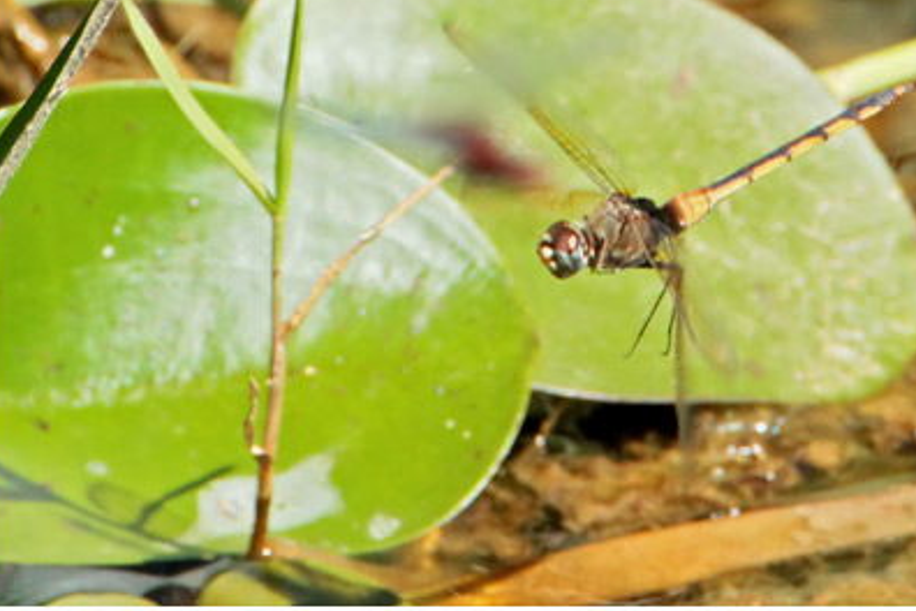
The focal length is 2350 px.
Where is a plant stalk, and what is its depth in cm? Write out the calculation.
Pixel: (276, 394)
Edge pixels: (262, 556), (281, 214)
Apparent span = √((281 - 262)² + (556 - 214)²) = 343 px
Physical span ≈ 3.3 cm
Distance = focal length · physical span / apparent span = 2350 · 3.3 / 343 = 22.6 cm
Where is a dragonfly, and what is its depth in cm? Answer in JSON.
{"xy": [653, 221], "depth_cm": 24.7}
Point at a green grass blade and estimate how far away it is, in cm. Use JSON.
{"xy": [290, 84], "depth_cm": 21.0}
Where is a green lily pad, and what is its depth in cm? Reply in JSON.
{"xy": [667, 126], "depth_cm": 26.3}
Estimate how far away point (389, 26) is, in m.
0.259
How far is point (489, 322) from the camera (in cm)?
23.7
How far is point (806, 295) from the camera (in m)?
0.259
